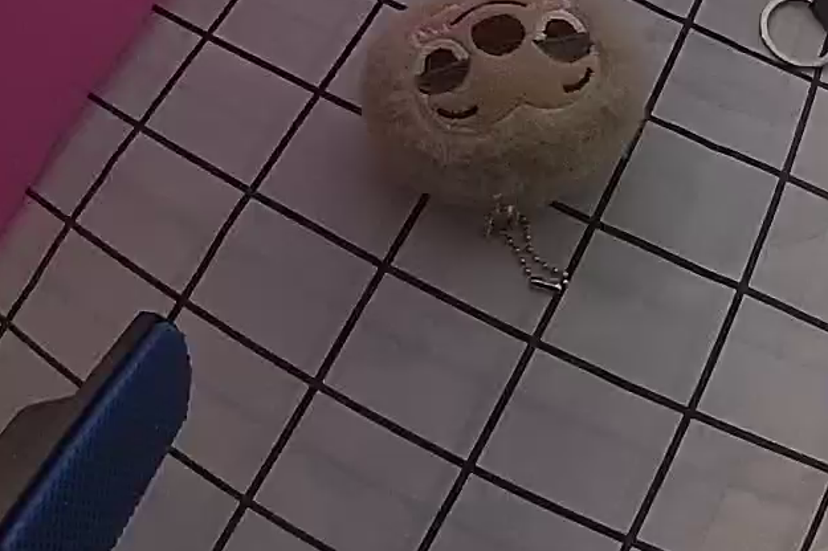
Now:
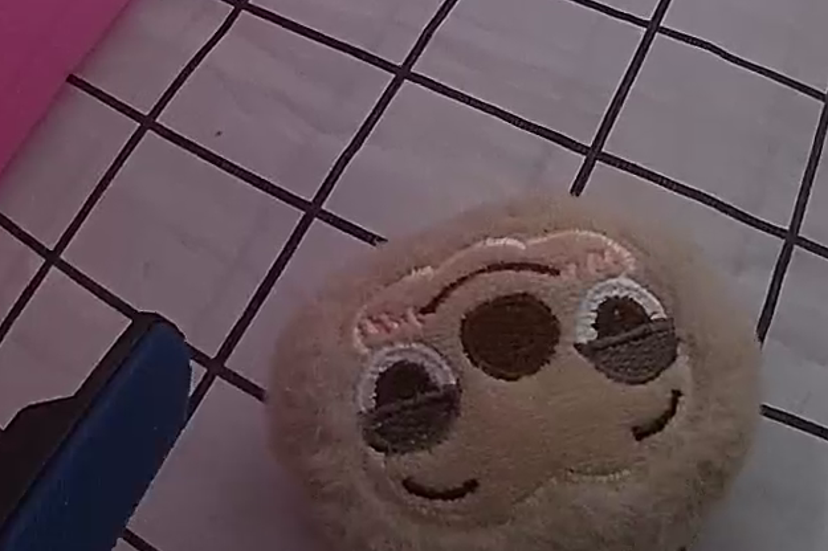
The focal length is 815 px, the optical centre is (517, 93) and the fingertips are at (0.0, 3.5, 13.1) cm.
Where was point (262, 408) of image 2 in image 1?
[347, 112]
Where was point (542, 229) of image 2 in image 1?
out of view
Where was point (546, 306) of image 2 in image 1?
[518, 21]
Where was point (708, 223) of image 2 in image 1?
[632, 11]
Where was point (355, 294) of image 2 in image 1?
[413, 19]
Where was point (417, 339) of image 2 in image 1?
[447, 37]
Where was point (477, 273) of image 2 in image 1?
[481, 5]
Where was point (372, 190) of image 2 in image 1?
out of view
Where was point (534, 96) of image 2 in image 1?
out of view
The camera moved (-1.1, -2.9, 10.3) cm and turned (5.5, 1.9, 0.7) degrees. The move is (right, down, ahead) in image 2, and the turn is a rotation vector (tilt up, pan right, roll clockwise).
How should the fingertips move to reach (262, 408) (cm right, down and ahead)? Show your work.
Match in image 1: (347, 112)
Lens distortion: too large to triangulate
Depth ≈ 14.1 cm
Right of the camera ≈ -4.8 cm
Down from the camera ≈ 6.0 cm
Offset = (right, down, depth) − fingertips = (-4.8, 6.0, 14.1) − (0.0, 3.5, 13.1) = (-4.8, 2.5, 1.0) cm
Is that point where the fingertips would close? no
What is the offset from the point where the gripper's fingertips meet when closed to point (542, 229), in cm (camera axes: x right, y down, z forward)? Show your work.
Match in image 1: out of view, so can't triangulate
Depth ≈ 12.7 cm
Right of the camera = (x − centre x) × depth / focal length = (542 − 517) × 12.7 / 815 = 0.4 cm
Down from the camera = (y − centre y) × depth / focal length = (229 − 93) × 12.7 / 815 = 2.1 cm
Offset = (right, down, depth) − fingertips = (0.4, 2.1, 12.7) − (0.0, 3.5, 13.1) = (0.4, -1.4, -0.4) cm
Is that point where the fingertips would close? maybe
